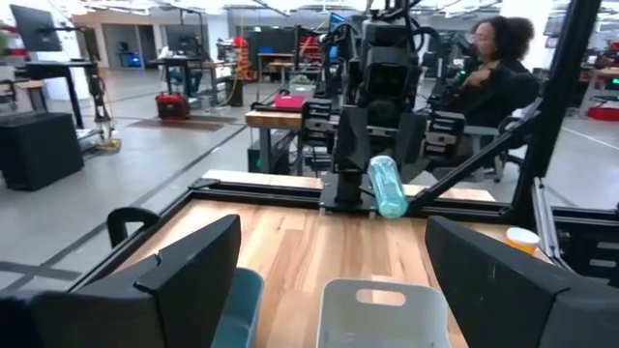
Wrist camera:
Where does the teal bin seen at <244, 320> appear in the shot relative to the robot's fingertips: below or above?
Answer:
below
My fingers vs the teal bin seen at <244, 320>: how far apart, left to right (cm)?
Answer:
left 9.8 cm
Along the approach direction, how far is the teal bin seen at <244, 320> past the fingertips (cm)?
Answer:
~21.7 cm
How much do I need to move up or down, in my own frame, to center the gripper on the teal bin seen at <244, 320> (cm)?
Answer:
down 25.6 cm
